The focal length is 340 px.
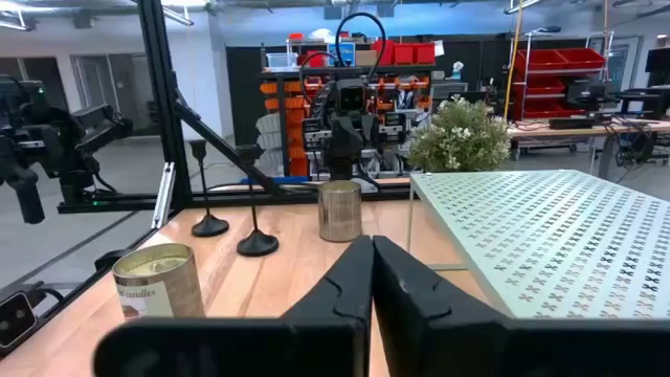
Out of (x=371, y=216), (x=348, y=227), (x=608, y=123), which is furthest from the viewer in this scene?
(x=608, y=123)

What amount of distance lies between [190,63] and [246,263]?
189.74 inches

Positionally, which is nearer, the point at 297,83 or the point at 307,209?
the point at 307,209

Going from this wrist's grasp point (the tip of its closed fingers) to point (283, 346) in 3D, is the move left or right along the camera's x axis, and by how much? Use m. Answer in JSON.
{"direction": "left", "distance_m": 0.016}

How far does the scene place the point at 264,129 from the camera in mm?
2841

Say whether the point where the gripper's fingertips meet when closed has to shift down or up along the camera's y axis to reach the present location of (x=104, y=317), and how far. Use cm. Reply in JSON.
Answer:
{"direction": "down", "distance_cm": 13.3}

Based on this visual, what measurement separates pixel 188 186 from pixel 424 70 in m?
1.899

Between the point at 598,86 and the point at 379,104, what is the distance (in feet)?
8.314

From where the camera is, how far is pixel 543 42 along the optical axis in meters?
4.187

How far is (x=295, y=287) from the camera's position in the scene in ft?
1.475

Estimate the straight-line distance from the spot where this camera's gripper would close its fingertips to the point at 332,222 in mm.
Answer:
459

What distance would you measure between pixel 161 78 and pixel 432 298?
758mm

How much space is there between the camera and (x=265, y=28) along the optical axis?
4.516 m

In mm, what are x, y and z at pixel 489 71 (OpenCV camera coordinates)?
(1809, -1409, 3993)

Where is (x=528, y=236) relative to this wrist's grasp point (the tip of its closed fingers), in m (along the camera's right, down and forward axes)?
(0.137, 0.016, 0.151)

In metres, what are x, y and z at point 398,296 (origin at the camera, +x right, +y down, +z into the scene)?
(0.013, 0.023, 0.074)

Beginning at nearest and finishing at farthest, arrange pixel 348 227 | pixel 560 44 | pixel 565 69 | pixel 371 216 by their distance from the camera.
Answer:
pixel 348 227, pixel 371 216, pixel 565 69, pixel 560 44

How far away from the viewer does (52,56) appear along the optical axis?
4.437 metres

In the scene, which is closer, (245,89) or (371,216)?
(371,216)

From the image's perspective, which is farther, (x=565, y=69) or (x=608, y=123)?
(x=565, y=69)

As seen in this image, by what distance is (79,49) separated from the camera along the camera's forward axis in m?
4.451

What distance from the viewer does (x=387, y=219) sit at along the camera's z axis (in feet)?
2.181

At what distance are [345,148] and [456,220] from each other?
0.989ft

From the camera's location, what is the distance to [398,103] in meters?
2.252

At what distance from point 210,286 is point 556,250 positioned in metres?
0.402

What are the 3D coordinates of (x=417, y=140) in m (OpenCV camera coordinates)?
(0.156, -0.097, 0.658)

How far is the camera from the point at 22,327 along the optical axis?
1.200ft
